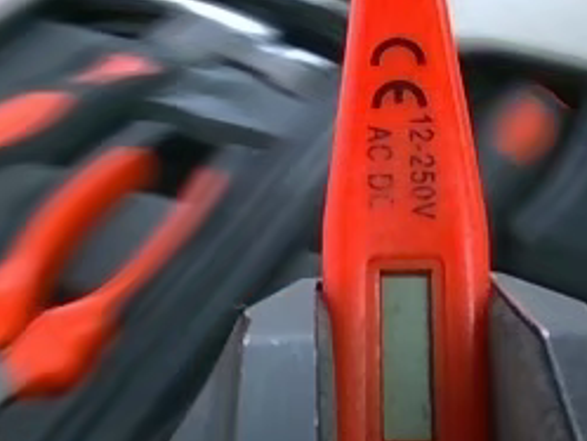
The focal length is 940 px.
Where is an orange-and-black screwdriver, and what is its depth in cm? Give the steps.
Position in the image: (404, 225)
Opposite edges: (325, 253), (490, 248)
Apparent span = sqrt((490 - 325)^2 + (253 - 248)^2) = 165 px
Actual span: about 1.7 cm
Depth = focal length * actual span / apparent span = 940 * 1.7 / 165 = 9.7 cm
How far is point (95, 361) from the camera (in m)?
0.244
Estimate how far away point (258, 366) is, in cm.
7.8
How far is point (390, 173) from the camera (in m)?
0.097
